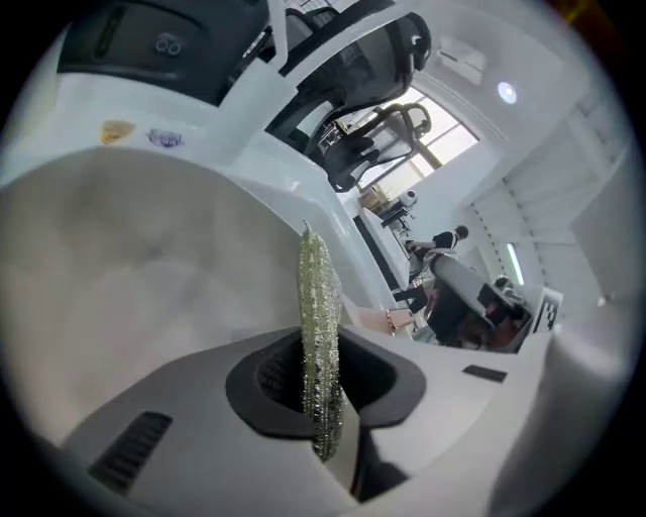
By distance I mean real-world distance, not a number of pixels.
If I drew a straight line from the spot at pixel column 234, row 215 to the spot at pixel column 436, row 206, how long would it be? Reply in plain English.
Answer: As the crow flies, the spot at pixel column 234, row 215 to the spot at pixel column 436, row 206 is 15.3 ft.
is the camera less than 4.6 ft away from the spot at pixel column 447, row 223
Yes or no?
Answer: no
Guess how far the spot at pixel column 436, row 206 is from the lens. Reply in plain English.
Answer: The spot at pixel column 436, row 206 is at a depth of 11.1 ft.
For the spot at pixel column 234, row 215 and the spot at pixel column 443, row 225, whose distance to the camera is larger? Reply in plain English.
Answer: Comparing how far the spot at pixel column 234, row 215 and the spot at pixel column 443, row 225 are from the camera, the farther is the spot at pixel column 443, row 225.
